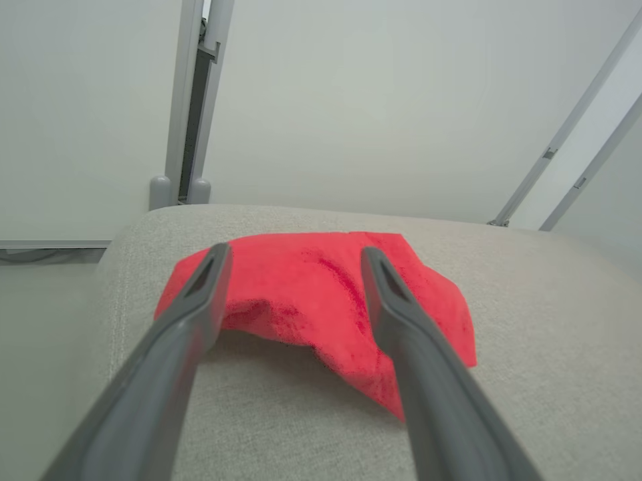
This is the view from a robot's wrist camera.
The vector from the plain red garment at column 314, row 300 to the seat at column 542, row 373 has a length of 26.5 cm.
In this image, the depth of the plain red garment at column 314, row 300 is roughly 18.1 cm.
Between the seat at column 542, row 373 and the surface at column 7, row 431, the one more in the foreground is the seat at column 542, row 373.
